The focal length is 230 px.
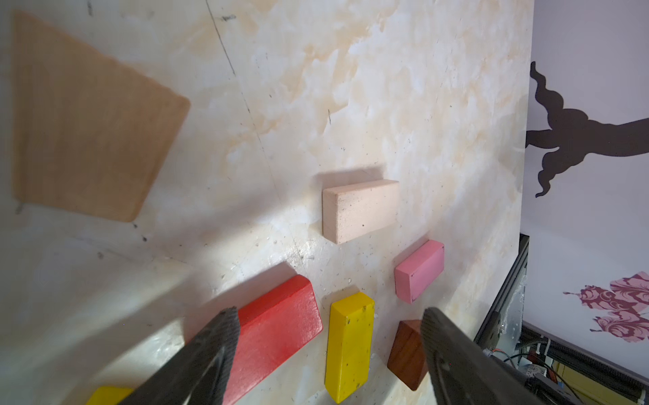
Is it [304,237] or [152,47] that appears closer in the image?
[152,47]

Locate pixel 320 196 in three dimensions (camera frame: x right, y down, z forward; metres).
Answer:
(-0.004, 0.001, 0.136)

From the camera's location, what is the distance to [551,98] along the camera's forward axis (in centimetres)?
42.8

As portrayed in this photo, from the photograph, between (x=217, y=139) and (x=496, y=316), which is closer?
(x=217, y=139)

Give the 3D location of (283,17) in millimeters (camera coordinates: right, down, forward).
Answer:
(-20, -78, 106)

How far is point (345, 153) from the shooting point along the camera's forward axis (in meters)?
0.143

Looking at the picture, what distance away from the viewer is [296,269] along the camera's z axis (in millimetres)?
133

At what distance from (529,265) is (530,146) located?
302 mm

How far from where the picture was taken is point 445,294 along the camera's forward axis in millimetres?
281

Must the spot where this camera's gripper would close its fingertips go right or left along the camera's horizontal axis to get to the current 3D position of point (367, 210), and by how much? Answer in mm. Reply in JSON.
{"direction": "right", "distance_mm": 27}

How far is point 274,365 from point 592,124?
2.012ft

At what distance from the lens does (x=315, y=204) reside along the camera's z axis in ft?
0.442

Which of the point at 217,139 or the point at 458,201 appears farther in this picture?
the point at 458,201

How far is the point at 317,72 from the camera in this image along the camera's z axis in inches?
4.78

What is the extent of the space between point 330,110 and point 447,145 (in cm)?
15.4

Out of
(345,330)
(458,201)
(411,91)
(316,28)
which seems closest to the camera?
(316,28)

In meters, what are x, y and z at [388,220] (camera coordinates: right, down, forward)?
(0.044, 0.017, 0.161)

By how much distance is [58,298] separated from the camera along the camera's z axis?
7.4 centimetres

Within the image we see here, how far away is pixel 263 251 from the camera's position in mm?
118

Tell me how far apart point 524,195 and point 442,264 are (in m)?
0.464

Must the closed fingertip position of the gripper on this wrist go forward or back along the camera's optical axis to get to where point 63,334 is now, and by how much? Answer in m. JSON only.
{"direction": "back", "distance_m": 0.020}

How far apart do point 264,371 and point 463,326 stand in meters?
0.346

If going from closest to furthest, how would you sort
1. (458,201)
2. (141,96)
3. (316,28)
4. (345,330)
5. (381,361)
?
1. (141,96)
2. (316,28)
3. (345,330)
4. (381,361)
5. (458,201)

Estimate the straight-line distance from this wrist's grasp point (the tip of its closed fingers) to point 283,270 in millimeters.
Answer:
41

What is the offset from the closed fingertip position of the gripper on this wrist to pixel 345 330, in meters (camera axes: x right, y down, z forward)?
(0.013, 0.032, 0.051)

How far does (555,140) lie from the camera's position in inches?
17.69

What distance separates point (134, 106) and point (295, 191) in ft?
0.239
